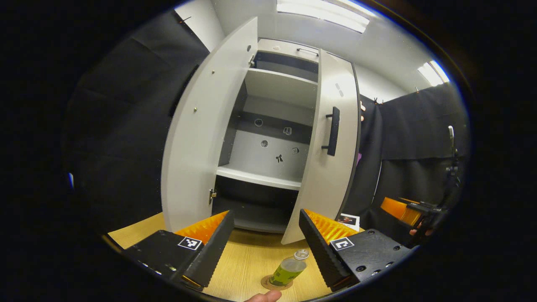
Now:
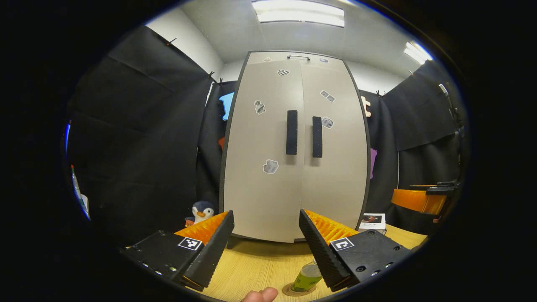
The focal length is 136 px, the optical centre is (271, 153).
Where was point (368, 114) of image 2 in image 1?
[361, 118]
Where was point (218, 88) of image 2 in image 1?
hidden
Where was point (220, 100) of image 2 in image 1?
hidden
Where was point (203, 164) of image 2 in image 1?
hidden
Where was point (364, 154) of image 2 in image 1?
[352, 155]
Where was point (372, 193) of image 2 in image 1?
[350, 195]
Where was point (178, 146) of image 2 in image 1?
[165, 122]
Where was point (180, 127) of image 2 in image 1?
[170, 103]
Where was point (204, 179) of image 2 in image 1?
hidden
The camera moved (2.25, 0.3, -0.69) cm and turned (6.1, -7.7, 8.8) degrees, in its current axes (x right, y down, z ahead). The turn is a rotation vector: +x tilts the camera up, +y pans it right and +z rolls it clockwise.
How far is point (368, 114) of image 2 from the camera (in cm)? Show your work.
Match in image 1: (361, 118)
Lens distortion: too large to triangulate
Estimated depth ≈ 92.1 cm
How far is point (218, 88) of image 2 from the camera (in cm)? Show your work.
Match in image 1: hidden, so can't triangulate
Estimated depth ≈ 124.8 cm
